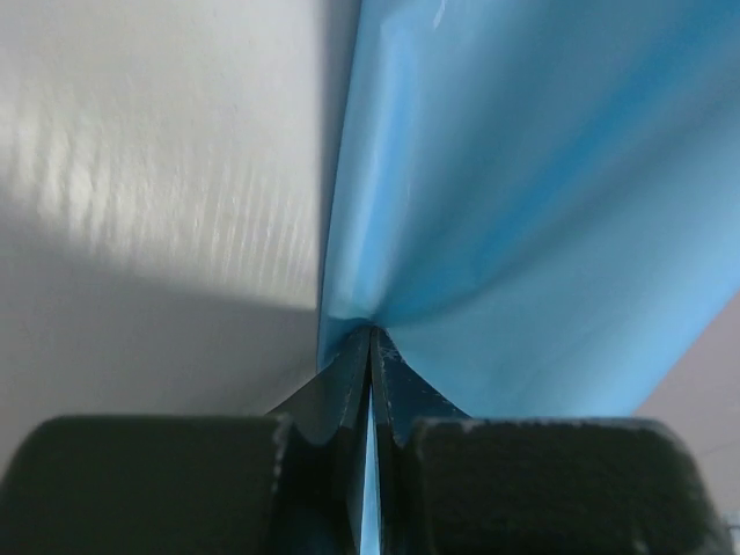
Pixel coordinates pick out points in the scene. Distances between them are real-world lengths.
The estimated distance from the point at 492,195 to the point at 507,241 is 20 mm.
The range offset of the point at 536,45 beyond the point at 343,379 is 24 mm.
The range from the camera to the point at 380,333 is 134 mm.
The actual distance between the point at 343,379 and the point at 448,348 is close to 70 mm.
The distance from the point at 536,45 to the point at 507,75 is 11 mm.
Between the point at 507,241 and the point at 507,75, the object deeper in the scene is the point at 507,241.
